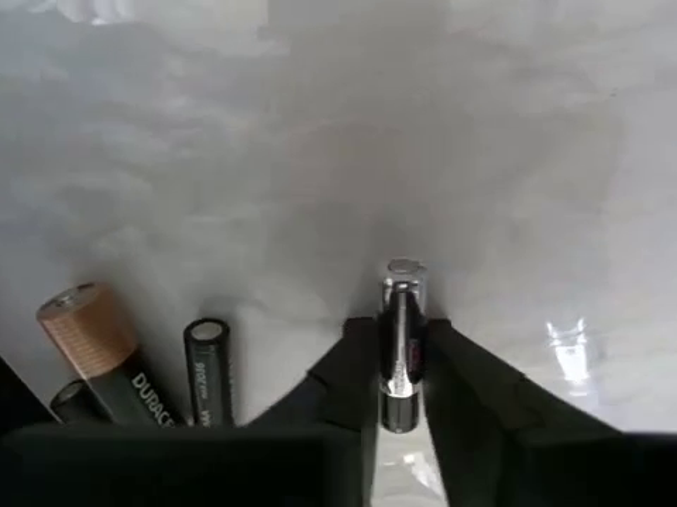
**Question:** What is the Euclidean distance between the spot at x=666, y=400 and the slim battery @ x=402, y=338?
**Answer:** roughly 7.4 cm

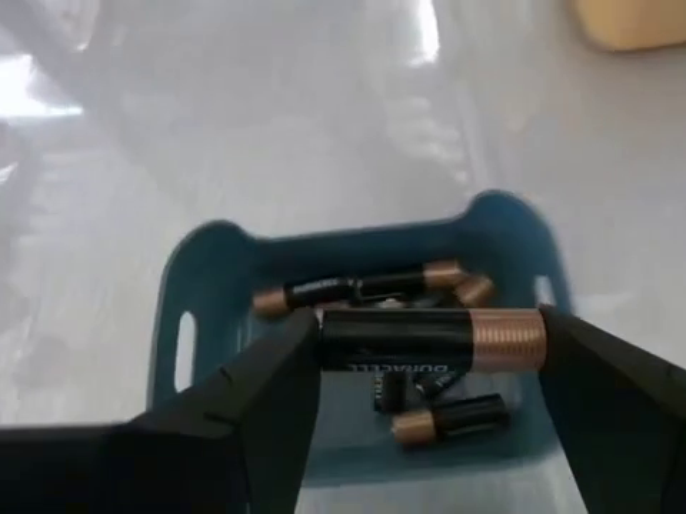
**Question:** What is the Euclidean distance between the dark teal tray @ x=215, y=287 and the spot at x=286, y=194?
**Answer:** roughly 7.9 cm

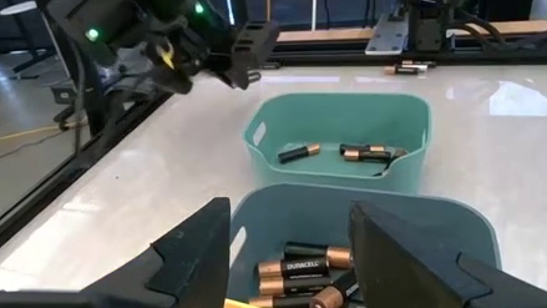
**Question:** What is the Euclidean distance between the green tray @ x=339, y=152 and the spot at x=191, y=71?
**Answer:** roughly 17.5 cm

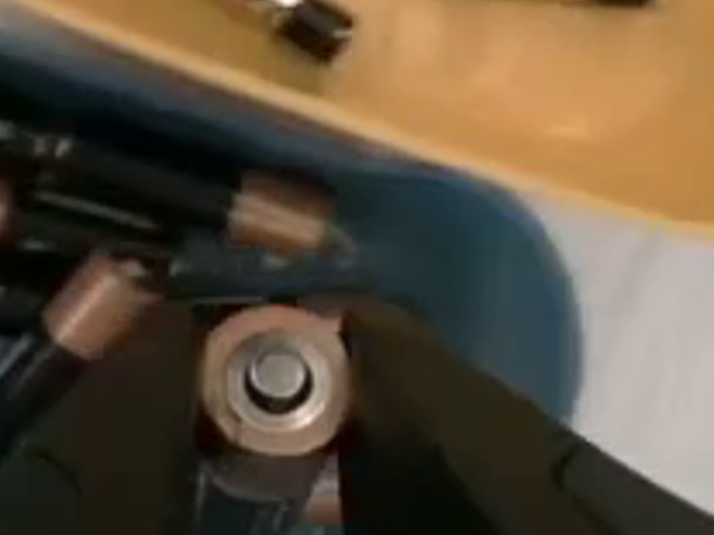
**Question:** What is the Euclidean distance between the spot at x=519, y=360 and the single battery @ x=270, y=388?
**Answer:** roughly 8.6 cm

